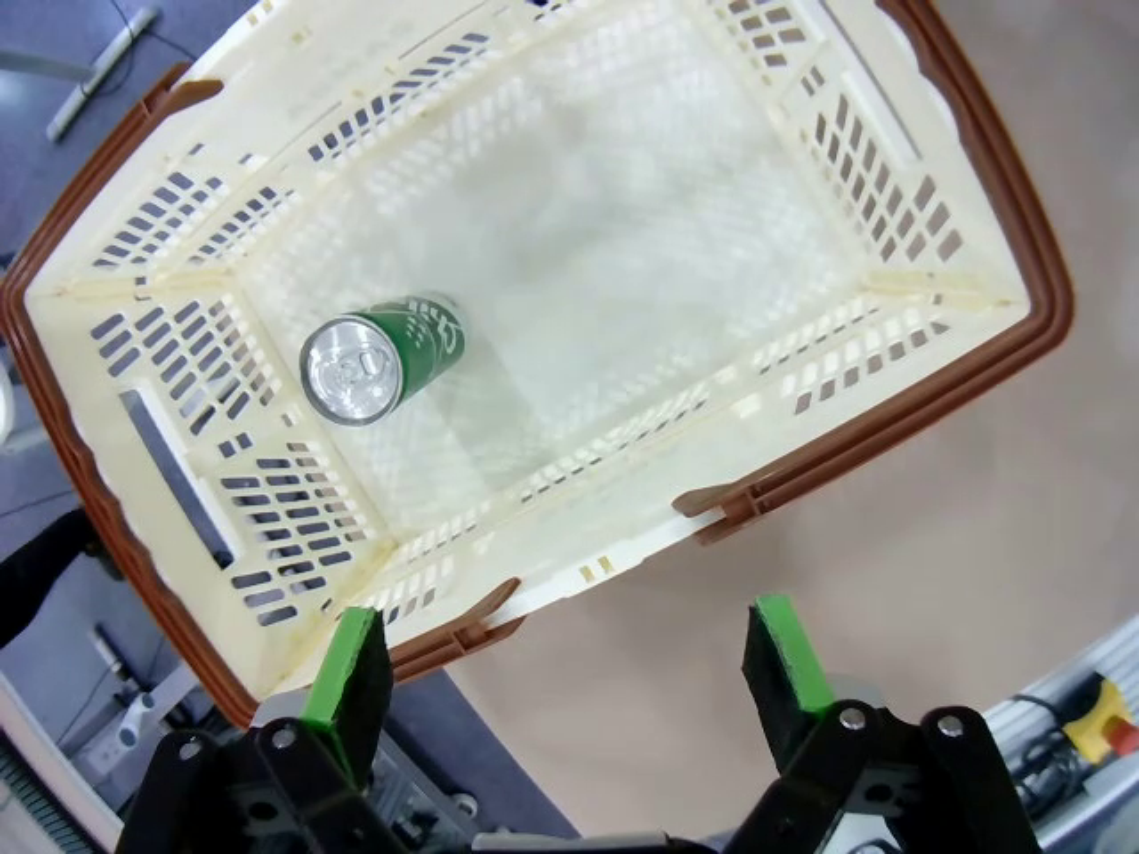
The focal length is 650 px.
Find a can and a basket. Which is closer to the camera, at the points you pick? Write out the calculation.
Can: pixel (378, 354), depth ~ 27.5 cm
Basket: pixel (737, 239), depth ~ 36.5 cm
Depths: 27.5 < 36.5
Answer: can
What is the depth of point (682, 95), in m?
0.346
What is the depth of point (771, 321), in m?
0.375
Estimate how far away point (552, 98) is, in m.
0.357
